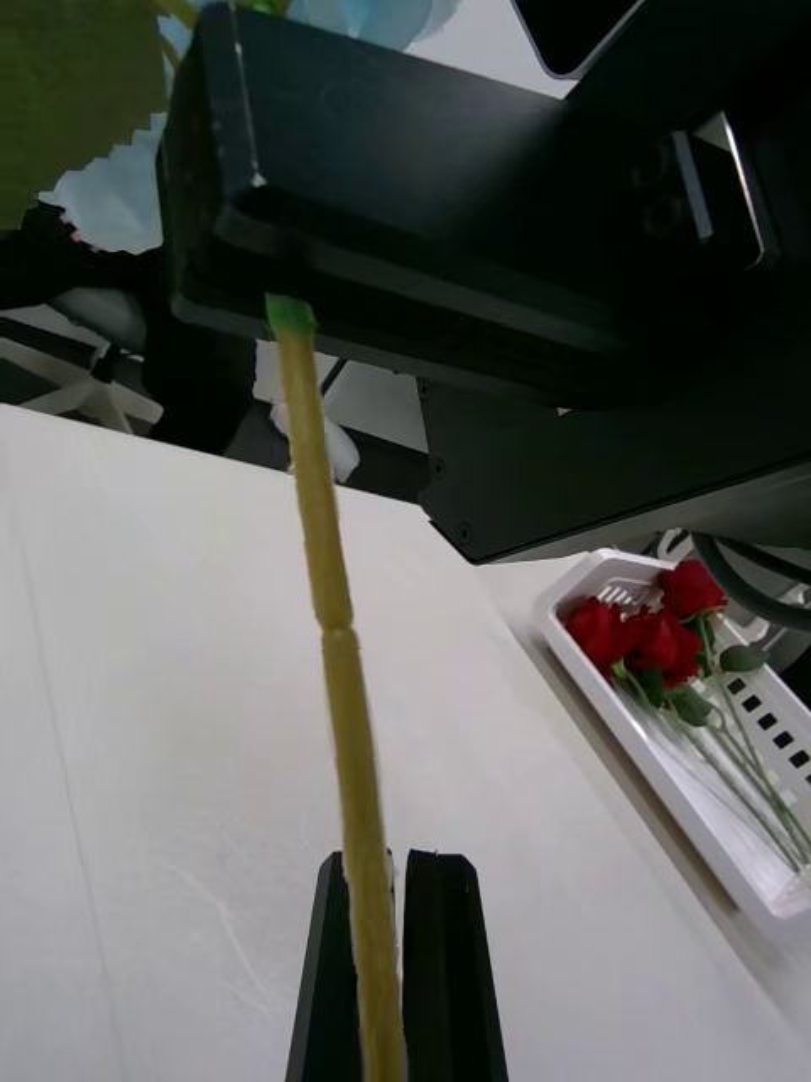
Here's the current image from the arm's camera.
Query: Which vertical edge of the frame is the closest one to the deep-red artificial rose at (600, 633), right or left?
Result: right
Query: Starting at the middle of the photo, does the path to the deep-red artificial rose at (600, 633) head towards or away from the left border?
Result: away from
